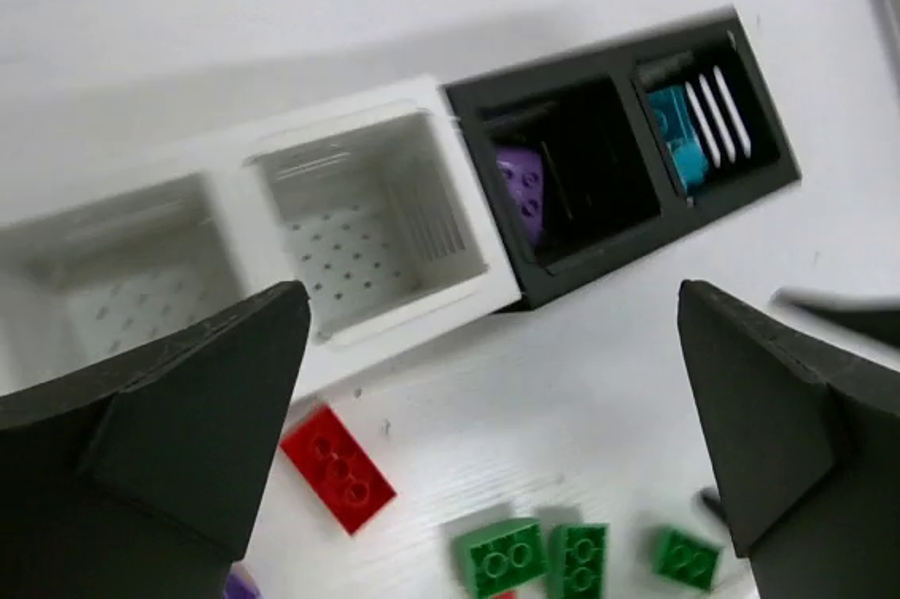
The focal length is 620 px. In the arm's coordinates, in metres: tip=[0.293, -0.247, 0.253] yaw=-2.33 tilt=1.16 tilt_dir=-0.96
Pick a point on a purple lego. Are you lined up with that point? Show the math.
Purple lego: pixel (520, 166)
Where the gripper would land if lowered straight down: (383, 324)
Gap right in the picture ≈ 0.080 m
Gap up in the picture ≈ 0.088 m
Picture right, in the arm's axes = (cos(yaw), sin(yaw)) = (cos(-2.33), sin(-2.33)) = (-0.688, -0.725)
Picture up, in the arm's axes = (-sin(yaw), cos(yaw)) = (0.725, -0.688)
Move = gap right * picture right + gap up * picture up = 0.080 * (-0.688, -0.725) + 0.088 * (0.725, -0.688) = (0.009, -0.119) m
New position = tip + move = (0.293, -0.247) + (0.009, -0.119) = (0.302, -0.366) m
Distance to move = sqrt(0.009^2 + (-0.119)^2) = 0.119 m
Lined up (within 0.02 m)? 0.119 >= 0.02, so no
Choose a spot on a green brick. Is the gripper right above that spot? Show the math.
Green brick: pixel (503, 555)
Where the gripper would land if lowered straight down: (383, 324)
Gap right in the picture ≈ 0.101 m
Gap up in the picture ≈ -0.124 m
Picture right, in the arm's axes = (cos(yaw), sin(yaw)) = (cos(-2.33), sin(-2.33)) = (-0.688, -0.725)
Picture up, in the arm's axes = (-sin(yaw), cos(yaw)) = (0.725, -0.688)
Move = gap right * picture right + gap up * picture up = 0.101 * (-0.688, -0.725) + (-0.124) * (0.725, -0.688) = (-0.159, 0.012) m
New position = tip + move = (0.293, -0.247) + (-0.159, 0.012) = (0.134, -0.235) m
Distance to move = sqrt((-0.159)^2 + 0.012^2) = 0.159 m
Lined up (within 0.02 m)? 0.159 >= 0.02, so no
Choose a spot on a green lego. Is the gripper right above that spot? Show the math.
Green lego: pixel (684, 560)
Where the gripper would land if lowered straight down: (383, 324)
Gap right in the picture ≈ 0.229 m
Gap up in the picture ≈ -0.141 m
Picture right, in the arm's axes = (cos(yaw), sin(yaw)) = (cos(-2.33), sin(-2.33)) = (-0.688, -0.725)
Picture up, in the arm's axes = (-sin(yaw), cos(yaw)) = (0.725, -0.688)
Move = gap right * picture right + gap up * picture up = 0.229 * (-0.688, -0.725) + (-0.141) * (0.725, -0.688) = (-0.260, -0.069) m
New position = tip + move = (0.293, -0.247) + (-0.260, -0.069) = (0.033, -0.316) m
Distance to move = sqrt((-0.260)^2 + (-0.069)^2) = 0.269 m
Lined up (within 0.02 m)? 0.269 >= 0.02, so no
